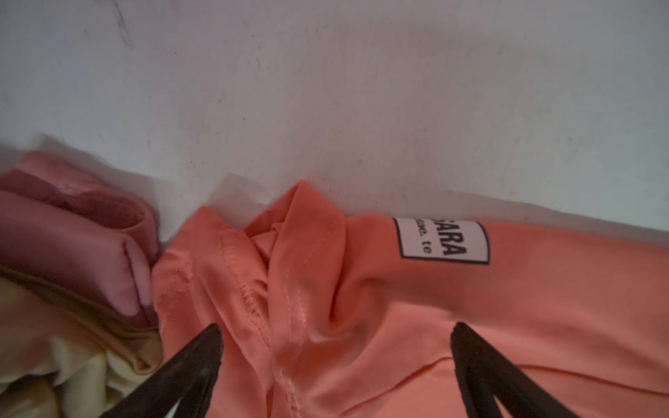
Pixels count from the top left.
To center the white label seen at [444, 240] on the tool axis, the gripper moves 4.5 centimetres to the right and 3.3 centimetres up.
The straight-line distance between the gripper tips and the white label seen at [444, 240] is 5.8 centimetres.
